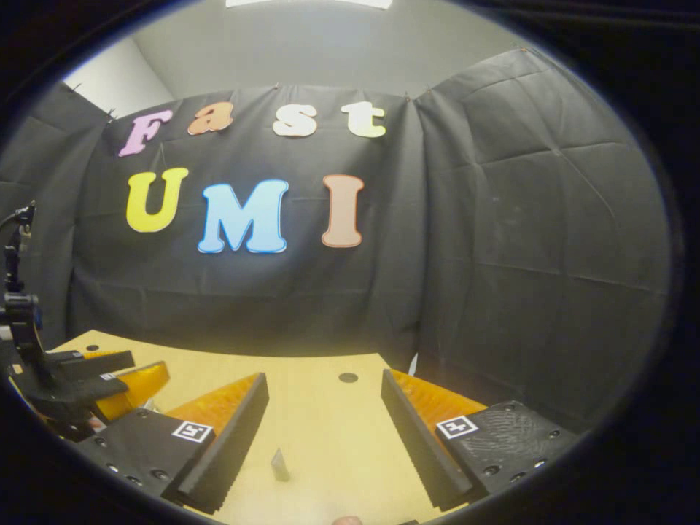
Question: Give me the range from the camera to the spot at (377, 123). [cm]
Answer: The depth is 87.8 centimetres.

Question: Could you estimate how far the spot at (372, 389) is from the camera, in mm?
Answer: It's roughly 499 millimetres from the lens.

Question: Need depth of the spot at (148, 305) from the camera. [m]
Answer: 0.624 metres or so.

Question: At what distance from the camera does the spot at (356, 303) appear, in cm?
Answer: I'd say 81.5 centimetres.

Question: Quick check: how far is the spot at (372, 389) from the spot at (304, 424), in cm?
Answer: approx 20.7 centimetres

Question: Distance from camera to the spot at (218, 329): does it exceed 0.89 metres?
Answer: No.

